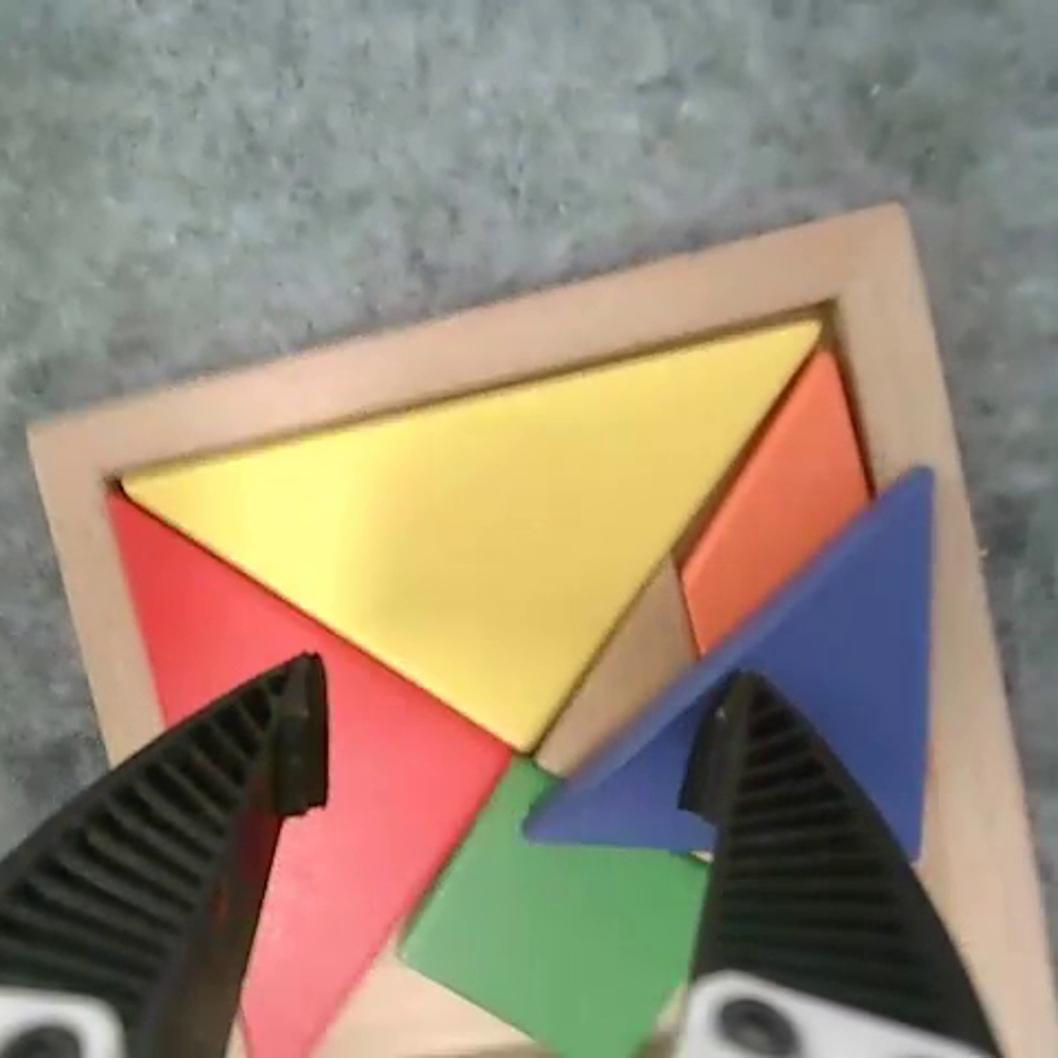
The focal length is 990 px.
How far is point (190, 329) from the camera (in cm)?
14.9
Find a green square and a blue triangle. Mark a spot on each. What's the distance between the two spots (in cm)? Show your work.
Green square: at (569, 926), depth: about 13.9 cm
Blue triangle: at (823, 673), depth: about 12.4 cm
Difference across the image: about 4.7 cm
Depth difference = 13.9 - 12.4 = 1.5 cm
Distance = sqrt(difference across the image^2 + depth difference^2) = sqrt(4.7^2 + 1.5^2) = 4.9 cm
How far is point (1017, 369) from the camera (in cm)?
13.1
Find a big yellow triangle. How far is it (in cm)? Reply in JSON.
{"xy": [503, 516], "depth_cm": 13.5}
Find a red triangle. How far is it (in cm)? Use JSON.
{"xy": [406, 807], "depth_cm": 14.1}
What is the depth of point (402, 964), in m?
0.153
